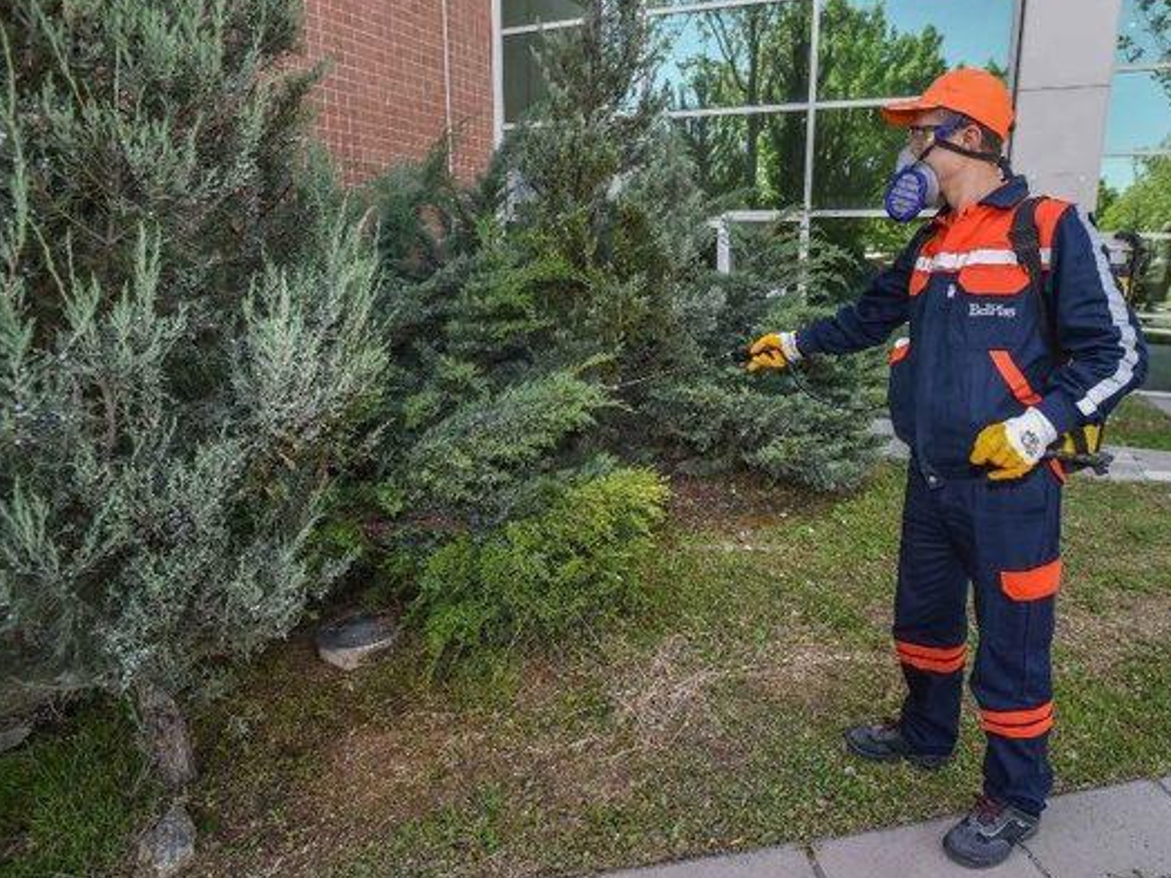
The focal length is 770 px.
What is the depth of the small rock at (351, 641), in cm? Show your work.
Edges: (318, 656), (396, 623)
Real size ≈ 34.2 cm
Apparent size = sqrt((396 - 318)^2 + (656 - 623)^2) = 85 px
Depth = focal length * real size / apparent size = 770 * 34.2 / 85 = 309.8 cm
